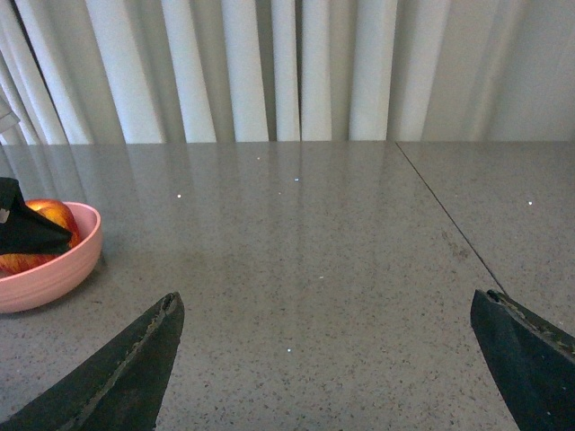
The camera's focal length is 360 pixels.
Input: need to line the fingers up with the apple at (49,216), which way, left or right?
Output: Left
Input: Would you say the bowl at (54,264) is left or right of the gripper?
Output: Left
Input: Depth estimate for the apple at (49,216), please.
Output: About 13.6in
Input: Measured only along the gripper's pointing direction, how far away from the fingertips is the bowl at (54,264)?
Output: About 6.3in
